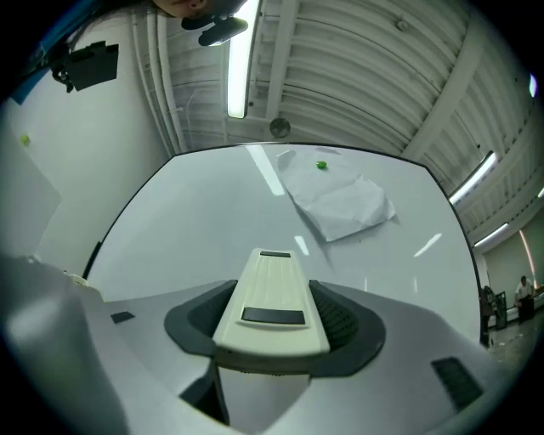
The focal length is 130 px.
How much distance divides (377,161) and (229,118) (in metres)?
1.607

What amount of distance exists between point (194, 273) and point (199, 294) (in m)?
0.151

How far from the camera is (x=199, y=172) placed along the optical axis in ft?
1.303

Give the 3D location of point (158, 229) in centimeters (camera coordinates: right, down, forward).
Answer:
(-28.8, 3.2, 26.1)

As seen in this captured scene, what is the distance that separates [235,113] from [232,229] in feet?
4.425

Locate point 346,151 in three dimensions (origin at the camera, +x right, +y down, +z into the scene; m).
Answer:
(0.243, -0.217, 0.366)

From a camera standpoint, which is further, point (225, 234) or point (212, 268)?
point (225, 234)

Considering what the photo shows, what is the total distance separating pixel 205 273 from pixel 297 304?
173 mm

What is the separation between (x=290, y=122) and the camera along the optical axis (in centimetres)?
130.7

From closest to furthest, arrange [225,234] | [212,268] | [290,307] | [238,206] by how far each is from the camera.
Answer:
[290,307] → [212,268] → [225,234] → [238,206]

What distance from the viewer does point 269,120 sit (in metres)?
1.151

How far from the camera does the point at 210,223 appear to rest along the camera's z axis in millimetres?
249

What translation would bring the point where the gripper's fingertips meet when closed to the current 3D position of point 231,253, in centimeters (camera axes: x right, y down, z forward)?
(-6.2, 0.8, 9.8)

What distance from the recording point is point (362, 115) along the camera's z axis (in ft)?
3.334

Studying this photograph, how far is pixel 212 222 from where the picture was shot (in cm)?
25.1

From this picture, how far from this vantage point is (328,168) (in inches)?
12.38

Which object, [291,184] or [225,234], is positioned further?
[291,184]

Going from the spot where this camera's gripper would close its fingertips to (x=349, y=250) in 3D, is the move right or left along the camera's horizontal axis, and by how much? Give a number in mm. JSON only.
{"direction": "right", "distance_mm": 129}

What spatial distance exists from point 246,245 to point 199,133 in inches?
85.88

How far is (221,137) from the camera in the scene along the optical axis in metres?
1.610

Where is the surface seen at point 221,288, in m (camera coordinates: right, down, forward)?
(-0.037, 0.052, 0.083)

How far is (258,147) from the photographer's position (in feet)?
1.447

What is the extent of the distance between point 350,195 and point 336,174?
0.264 ft

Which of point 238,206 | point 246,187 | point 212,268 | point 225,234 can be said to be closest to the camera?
point 212,268

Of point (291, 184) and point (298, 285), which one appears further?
point (291, 184)

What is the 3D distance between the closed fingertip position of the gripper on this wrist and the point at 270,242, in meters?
0.103

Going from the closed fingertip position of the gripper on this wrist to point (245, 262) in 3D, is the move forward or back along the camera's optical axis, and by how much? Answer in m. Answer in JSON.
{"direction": "forward", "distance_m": 0.087}
